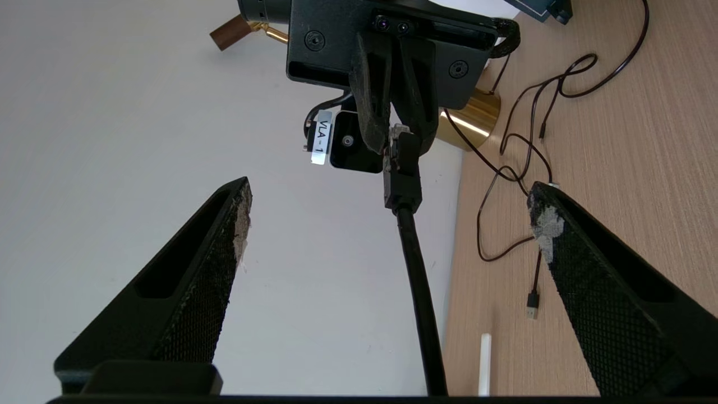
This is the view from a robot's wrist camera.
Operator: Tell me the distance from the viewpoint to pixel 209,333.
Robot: approximately 70 mm
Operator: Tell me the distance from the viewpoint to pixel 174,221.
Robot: approximately 511 mm
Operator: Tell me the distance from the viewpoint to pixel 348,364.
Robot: approximately 511 mm
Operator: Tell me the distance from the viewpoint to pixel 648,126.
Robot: approximately 364 mm
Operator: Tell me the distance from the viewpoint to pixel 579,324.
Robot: approximately 78 mm
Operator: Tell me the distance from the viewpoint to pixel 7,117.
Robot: approximately 492 mm
